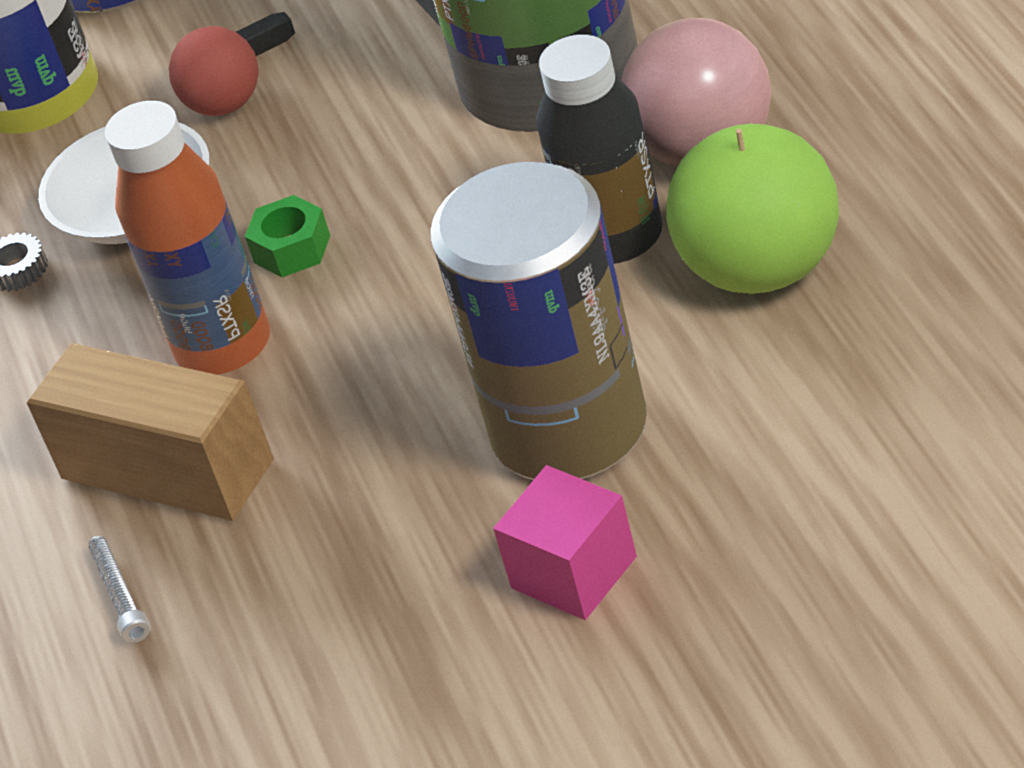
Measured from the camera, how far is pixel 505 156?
49.52 inches

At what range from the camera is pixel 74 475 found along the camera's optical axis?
1.157m

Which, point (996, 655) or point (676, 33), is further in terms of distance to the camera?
point (676, 33)

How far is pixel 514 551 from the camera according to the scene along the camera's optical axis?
1051mm

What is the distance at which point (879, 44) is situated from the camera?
1262 mm

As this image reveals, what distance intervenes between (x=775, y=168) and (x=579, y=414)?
136 millimetres

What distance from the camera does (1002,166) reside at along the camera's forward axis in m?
1.189

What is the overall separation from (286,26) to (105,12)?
11.1 cm

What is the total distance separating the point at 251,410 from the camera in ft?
3.686

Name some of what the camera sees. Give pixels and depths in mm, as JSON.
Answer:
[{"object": "bolt", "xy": [119, 593], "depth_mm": 1100}, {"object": "bottle", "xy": [184, 243], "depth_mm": 1139}]

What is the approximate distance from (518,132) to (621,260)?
10.8cm

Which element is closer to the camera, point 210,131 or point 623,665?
point 623,665

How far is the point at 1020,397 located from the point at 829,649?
5.69 inches

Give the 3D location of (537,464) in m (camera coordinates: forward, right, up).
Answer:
(1.098, 0.010, -0.032)

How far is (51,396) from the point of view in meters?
1.128

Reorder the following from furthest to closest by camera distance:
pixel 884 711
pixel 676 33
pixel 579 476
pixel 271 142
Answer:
pixel 271 142
pixel 676 33
pixel 579 476
pixel 884 711

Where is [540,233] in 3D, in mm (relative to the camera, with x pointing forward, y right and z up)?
(1032, 11, 57)

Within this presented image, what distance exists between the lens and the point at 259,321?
46.92 inches
